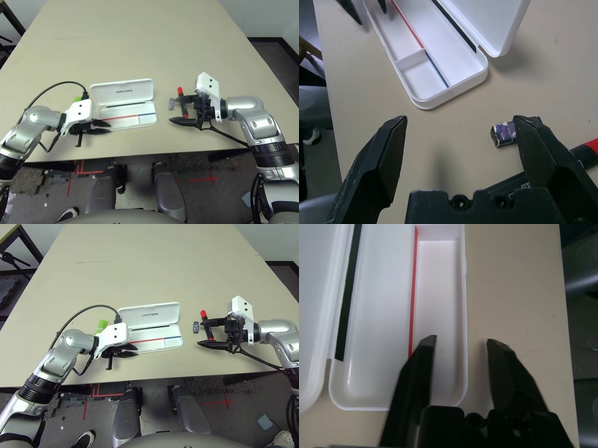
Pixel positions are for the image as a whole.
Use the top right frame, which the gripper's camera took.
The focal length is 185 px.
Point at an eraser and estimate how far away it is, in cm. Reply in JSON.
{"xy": [503, 133], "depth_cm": 15.1}
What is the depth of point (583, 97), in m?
0.168
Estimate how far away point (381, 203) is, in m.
0.085
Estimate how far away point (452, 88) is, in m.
0.174
